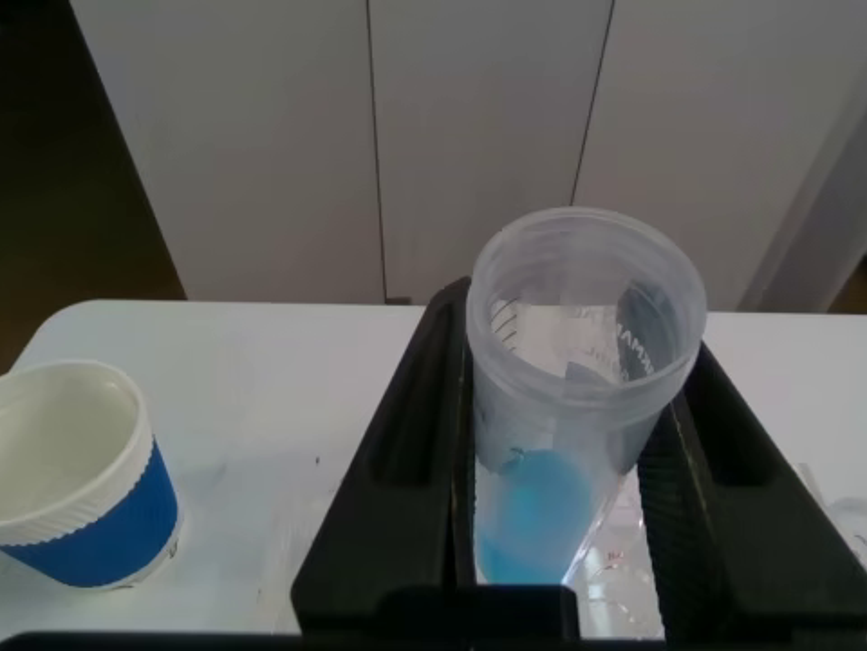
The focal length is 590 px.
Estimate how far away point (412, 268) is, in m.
1.323
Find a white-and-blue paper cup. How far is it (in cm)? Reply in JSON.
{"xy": [46, 478], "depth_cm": 22.5}
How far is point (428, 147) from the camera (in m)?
1.105
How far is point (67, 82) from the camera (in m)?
2.090
